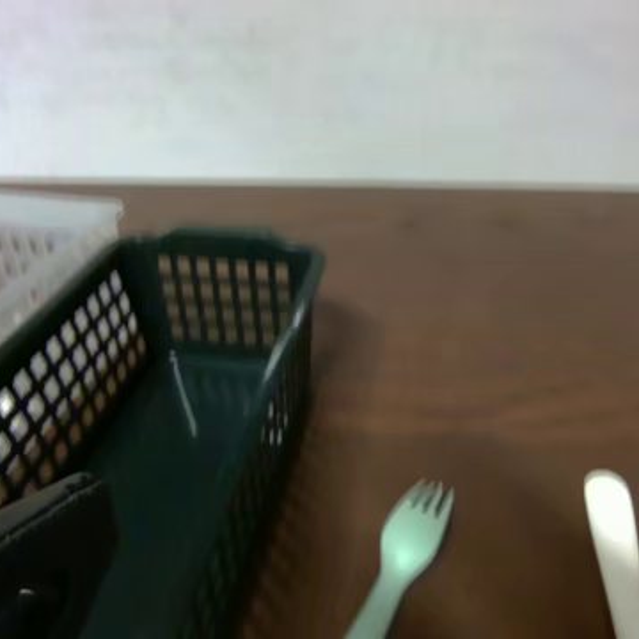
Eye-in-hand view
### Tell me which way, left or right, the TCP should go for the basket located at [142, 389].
Easy: left.

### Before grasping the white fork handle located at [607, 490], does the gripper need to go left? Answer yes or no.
no

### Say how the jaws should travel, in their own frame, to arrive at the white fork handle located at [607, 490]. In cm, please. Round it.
Go 11 centimeters right, 13 centimeters down and 15 centimeters forward.

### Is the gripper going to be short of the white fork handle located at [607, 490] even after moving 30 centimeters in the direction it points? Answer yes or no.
no

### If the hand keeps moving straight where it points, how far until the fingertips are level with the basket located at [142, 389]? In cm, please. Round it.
Around 23 centimeters forward.

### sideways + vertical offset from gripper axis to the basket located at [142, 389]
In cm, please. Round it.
To center the basket located at [142, 389] on the tool axis, the gripper moves 15 centimeters left and 11 centimeters down.

